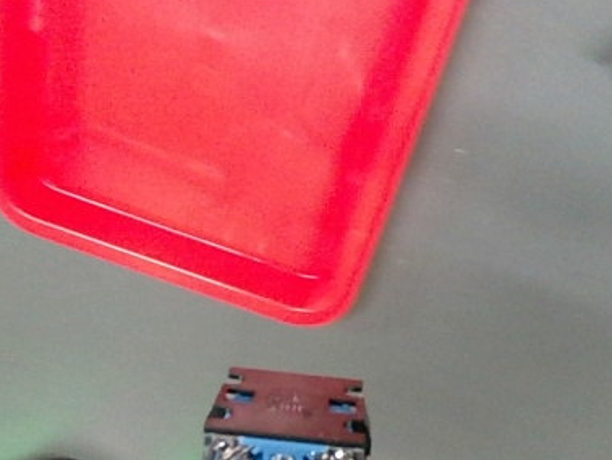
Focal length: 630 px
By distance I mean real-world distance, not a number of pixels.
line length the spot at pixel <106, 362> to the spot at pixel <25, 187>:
6.4 in
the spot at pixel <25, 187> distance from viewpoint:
17.8 in
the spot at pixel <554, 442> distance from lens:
18.5 in
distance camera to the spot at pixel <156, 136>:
16.9 in
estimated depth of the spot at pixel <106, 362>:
20.7 in
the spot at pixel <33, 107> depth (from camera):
17.1 in
